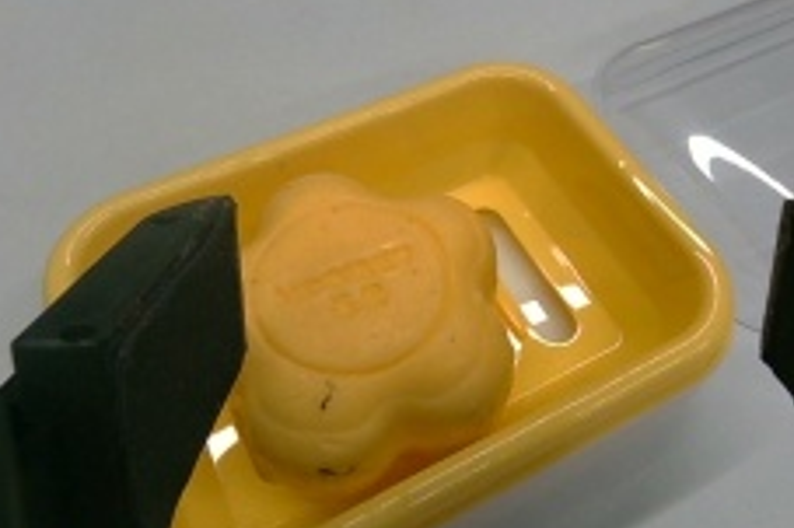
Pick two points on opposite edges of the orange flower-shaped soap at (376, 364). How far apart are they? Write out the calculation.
Real span: about 5.5 cm
Opposite edges: (370, 486), (385, 196)
Span in the image = sqrt((385 - 370)^2 + (486 - 196)^2) = 290 px
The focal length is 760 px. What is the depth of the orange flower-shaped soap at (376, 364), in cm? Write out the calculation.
Depth = focal length * real span / span in the image = 760 * 5.5 / 290 = 14.4 cm
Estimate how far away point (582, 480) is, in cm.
16.7
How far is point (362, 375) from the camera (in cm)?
13.2
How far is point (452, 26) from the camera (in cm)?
25.7
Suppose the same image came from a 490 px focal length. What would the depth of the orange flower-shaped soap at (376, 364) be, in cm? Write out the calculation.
Depth = focal length * real span / span in the image = 490 * 5.5 / 290 = 9.3 cm
